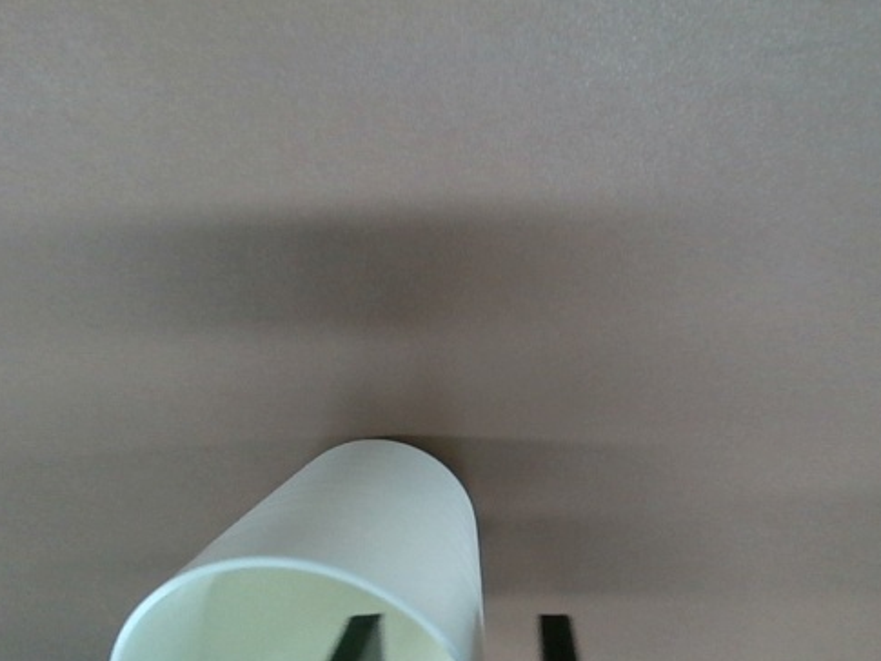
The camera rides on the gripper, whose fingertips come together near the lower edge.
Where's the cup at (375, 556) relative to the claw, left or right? left
